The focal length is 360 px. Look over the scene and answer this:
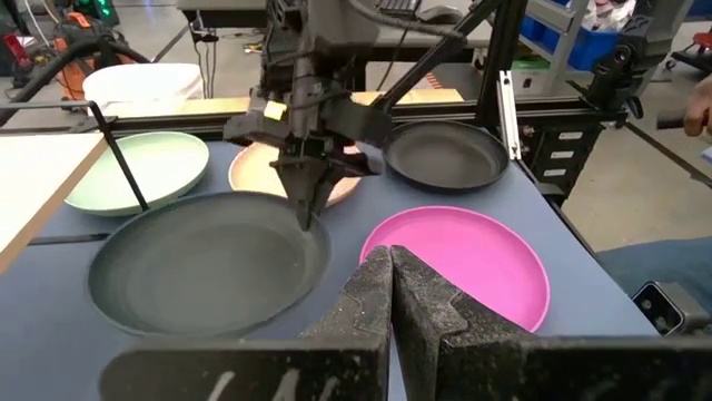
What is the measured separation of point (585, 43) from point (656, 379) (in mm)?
2762

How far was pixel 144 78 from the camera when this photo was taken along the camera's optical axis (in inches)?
53.60

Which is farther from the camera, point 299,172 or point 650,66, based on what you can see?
point 650,66

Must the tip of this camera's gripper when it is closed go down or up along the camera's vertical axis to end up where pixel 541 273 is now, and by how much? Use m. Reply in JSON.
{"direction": "down", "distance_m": 0.052}

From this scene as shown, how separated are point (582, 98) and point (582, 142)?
0.092 metres

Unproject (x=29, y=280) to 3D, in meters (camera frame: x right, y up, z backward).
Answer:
(-0.365, -0.084, -0.395)

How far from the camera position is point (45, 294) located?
380 millimetres

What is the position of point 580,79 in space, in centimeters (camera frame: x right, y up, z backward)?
(146.4, 82.5, -236.1)

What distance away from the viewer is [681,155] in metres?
2.278

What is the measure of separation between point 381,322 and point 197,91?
1.448 m

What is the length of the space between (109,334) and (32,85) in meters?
2.124

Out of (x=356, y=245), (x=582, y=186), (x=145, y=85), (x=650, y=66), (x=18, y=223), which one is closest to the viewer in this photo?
(x=18, y=223)

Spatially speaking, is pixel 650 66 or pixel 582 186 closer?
pixel 650 66

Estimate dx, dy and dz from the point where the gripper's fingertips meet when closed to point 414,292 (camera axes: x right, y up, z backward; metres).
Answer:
(0.001, 0.001, 0.034)

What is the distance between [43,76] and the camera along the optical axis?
1.873m

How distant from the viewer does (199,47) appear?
1.039m

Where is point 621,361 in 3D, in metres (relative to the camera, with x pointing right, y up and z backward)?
(0.025, -0.015, -0.034)

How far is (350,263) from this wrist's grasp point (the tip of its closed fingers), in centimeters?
30.6

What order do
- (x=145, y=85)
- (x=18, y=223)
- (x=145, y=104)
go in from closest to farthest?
1. (x=18, y=223)
2. (x=145, y=104)
3. (x=145, y=85)

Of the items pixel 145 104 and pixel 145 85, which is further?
pixel 145 85

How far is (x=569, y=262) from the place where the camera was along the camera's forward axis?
406 millimetres

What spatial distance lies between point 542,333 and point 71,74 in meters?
2.977

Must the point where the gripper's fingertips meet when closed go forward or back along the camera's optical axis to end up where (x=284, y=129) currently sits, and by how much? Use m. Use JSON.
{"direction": "forward", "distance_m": 0.223}

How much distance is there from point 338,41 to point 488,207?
0.299 m

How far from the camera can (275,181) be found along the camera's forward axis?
0.529 m

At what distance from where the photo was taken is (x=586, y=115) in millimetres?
681

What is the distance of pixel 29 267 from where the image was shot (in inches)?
16.05
